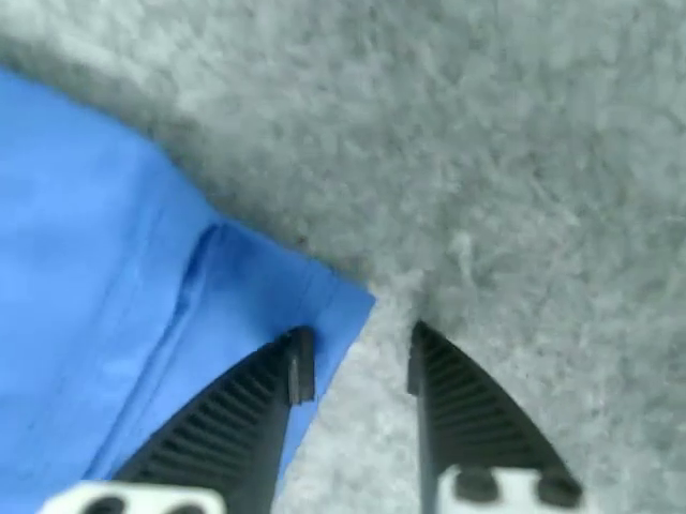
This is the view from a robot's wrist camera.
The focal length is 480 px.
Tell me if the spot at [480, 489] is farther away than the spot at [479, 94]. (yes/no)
no
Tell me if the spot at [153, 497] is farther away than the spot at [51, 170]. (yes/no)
no
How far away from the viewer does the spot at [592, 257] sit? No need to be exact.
Its depth is about 12 cm.
